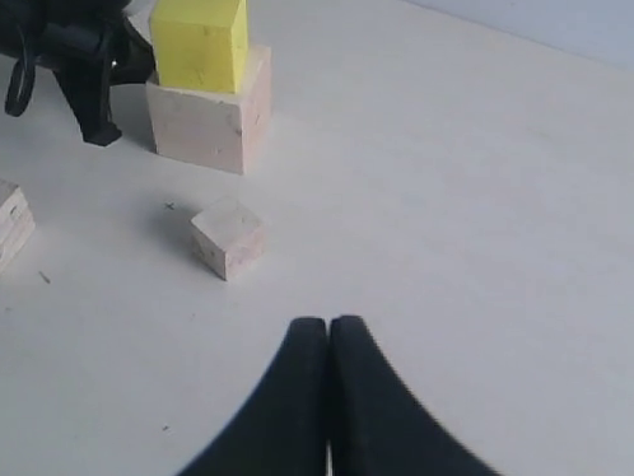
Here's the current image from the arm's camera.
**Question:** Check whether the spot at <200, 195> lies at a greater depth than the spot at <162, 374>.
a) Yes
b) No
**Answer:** a

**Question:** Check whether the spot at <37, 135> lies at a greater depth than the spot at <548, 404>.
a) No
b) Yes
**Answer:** b

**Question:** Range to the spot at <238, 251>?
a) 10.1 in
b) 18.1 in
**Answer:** b

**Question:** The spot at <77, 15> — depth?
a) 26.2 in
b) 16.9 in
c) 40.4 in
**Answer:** b

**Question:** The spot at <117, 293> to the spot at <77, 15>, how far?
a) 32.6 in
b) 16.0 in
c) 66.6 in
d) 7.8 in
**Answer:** d

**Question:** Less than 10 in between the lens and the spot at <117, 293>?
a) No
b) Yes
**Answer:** a

